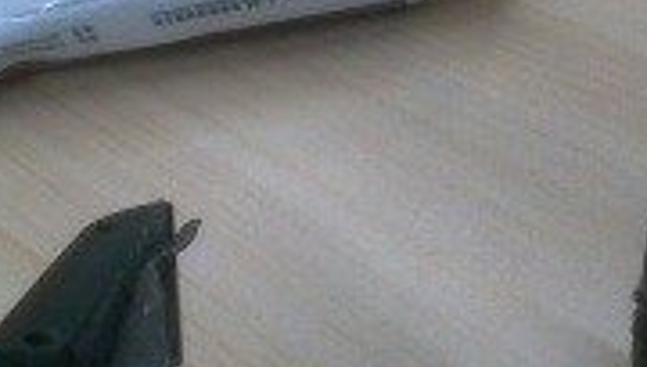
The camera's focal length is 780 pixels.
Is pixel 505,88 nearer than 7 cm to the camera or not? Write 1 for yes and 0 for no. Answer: 0
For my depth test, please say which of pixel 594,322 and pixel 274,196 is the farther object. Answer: pixel 274,196
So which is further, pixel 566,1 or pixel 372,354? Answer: pixel 566,1
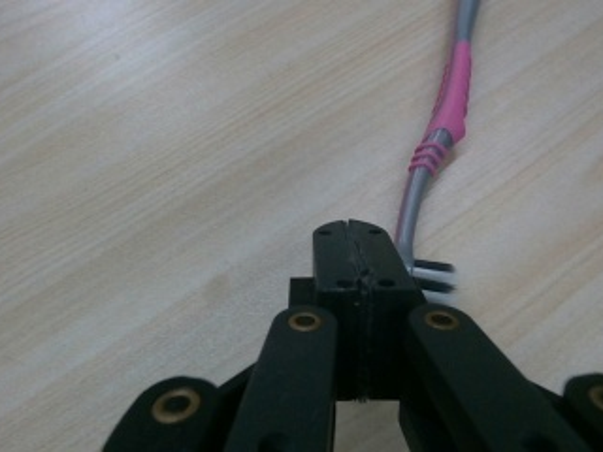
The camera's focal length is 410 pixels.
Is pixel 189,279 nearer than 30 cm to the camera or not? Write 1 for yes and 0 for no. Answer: 1
